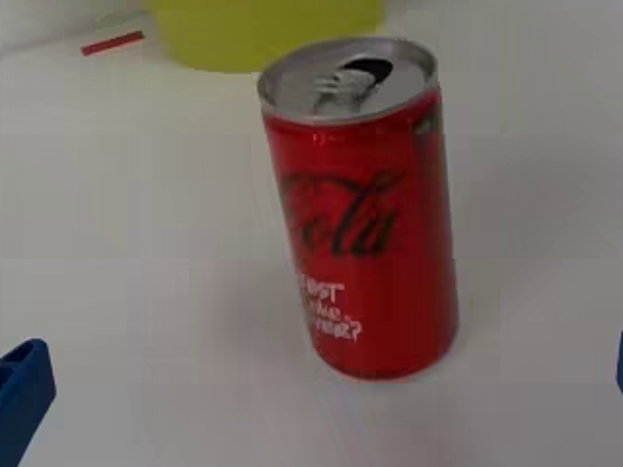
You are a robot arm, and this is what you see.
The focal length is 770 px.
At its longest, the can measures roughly 111 millimetres.
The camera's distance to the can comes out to 215 millimetres.
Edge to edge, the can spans 50 millimetres.
